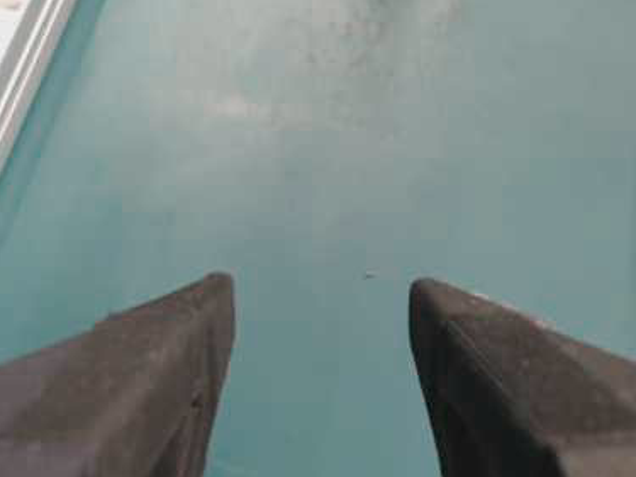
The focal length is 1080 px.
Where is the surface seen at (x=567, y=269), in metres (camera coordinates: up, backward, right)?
(-0.008, -0.300, 0.069)

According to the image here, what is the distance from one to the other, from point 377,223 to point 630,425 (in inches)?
8.80

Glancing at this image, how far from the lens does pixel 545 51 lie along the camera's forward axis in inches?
13.34

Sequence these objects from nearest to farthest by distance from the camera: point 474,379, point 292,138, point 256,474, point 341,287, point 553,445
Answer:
point 553,445 → point 474,379 → point 256,474 → point 341,287 → point 292,138

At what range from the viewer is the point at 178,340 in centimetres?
11.3

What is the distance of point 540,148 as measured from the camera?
0.32 meters

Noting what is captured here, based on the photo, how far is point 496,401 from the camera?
96mm

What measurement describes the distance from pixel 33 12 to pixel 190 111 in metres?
0.05

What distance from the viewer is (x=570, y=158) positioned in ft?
1.04

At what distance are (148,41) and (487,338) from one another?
0.804ft

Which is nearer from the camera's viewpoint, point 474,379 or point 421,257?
point 474,379

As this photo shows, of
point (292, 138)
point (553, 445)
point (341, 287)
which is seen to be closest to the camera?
point (553, 445)

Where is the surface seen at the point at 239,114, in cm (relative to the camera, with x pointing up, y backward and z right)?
(3.7, -32.3, -2.3)

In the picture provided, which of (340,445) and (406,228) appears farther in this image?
(406,228)

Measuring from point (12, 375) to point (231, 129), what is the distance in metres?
0.23

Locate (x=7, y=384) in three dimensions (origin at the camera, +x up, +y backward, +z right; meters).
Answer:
(-0.013, -0.093, -0.027)

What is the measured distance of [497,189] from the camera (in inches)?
12.29

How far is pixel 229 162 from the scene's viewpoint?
314mm

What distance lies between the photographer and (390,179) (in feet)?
1.03

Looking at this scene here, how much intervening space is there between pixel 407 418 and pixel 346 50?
0.12 metres

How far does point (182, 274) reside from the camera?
0.29m

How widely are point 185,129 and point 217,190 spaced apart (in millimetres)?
24

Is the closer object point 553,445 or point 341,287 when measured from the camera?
point 553,445
